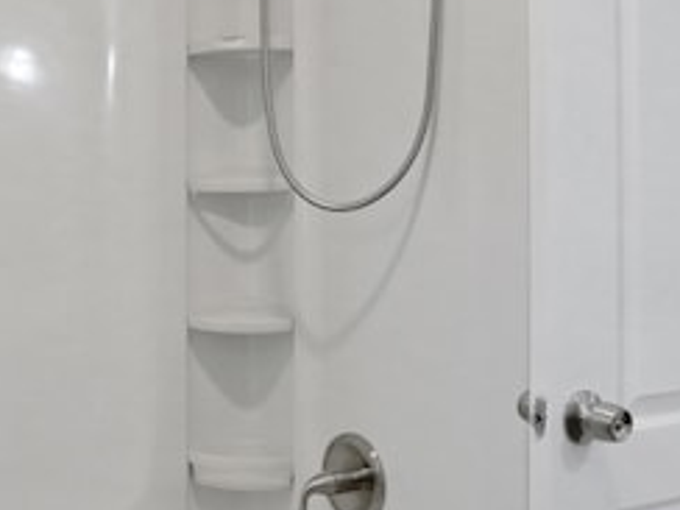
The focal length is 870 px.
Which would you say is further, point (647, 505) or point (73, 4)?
point (73, 4)

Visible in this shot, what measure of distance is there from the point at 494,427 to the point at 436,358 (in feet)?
0.52

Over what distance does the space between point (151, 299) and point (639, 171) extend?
949 mm

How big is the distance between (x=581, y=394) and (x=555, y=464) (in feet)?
0.32

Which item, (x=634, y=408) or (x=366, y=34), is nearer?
(x=634, y=408)

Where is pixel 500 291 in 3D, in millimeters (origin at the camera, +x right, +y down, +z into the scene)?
(241, 56, 1425)

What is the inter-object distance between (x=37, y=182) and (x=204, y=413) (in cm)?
62

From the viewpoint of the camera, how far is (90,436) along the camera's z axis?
1.68 meters

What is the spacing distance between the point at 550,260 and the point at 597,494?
1.08ft

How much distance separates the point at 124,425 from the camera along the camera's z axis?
5.67 feet

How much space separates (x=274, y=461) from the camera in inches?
72.0

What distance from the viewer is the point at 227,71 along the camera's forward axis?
1879 mm

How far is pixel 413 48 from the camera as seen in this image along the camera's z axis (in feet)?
5.14

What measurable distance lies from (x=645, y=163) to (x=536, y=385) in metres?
0.36

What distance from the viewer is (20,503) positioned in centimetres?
159

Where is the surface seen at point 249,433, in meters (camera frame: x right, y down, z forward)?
(-0.21, 0.39, 1.91)

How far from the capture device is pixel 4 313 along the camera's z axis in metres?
1.57

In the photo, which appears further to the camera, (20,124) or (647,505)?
(20,124)

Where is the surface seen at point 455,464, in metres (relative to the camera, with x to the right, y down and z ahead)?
(0.18, 0.34, 1.50)

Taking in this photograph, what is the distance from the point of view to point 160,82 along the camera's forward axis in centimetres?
176

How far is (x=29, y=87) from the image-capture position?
1.60 meters
